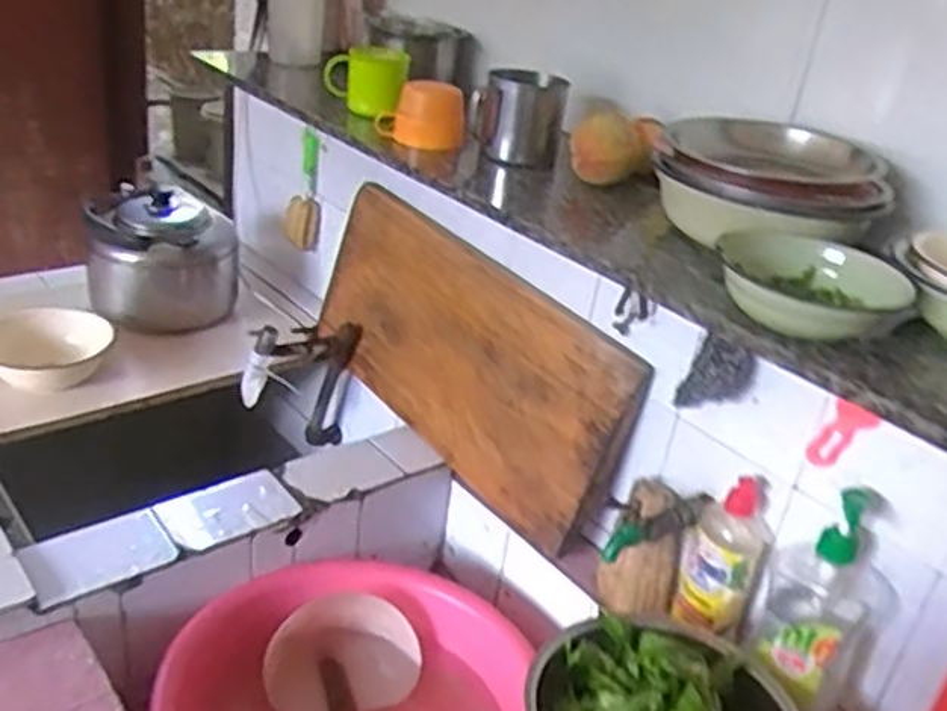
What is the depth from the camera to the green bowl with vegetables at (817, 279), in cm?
69.8
